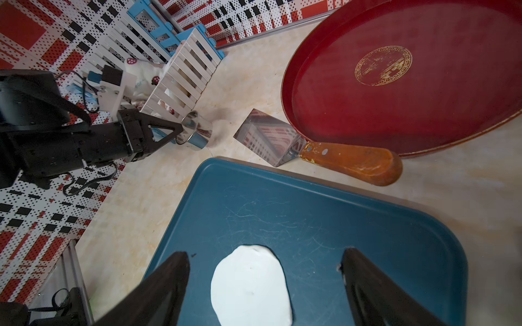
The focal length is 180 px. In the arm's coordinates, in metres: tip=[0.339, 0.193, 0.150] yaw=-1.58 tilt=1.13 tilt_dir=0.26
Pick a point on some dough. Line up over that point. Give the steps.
Dough: pixel (251, 285)
Where the gripper would land: (324, 279)
Error right in the image ≈ -0.088 m
Error up in the image ≈ -0.005 m
Image right, in the arm's axes = (cos(yaw), sin(yaw)) = (cos(-1.58), sin(-1.58)) = (-0.009, -1.000)
Image up, in the arm's axes = (-sin(yaw), cos(yaw)) = (1.000, -0.009)
Move = error right × image right + error up × image up = -0.088 × (-0.009, -1.000) + (-0.005) × (1.000, -0.009) = (-0.004, 0.088) m
Target = tip + move = (0.339, 0.193) + (-0.004, 0.088) = (0.335, 0.281) m
Distance to move = √((-0.004)² + 0.088²) = 0.088 m
Lined up before moving (within 0.02 m)? 0.088 ≥ 0.02, so no
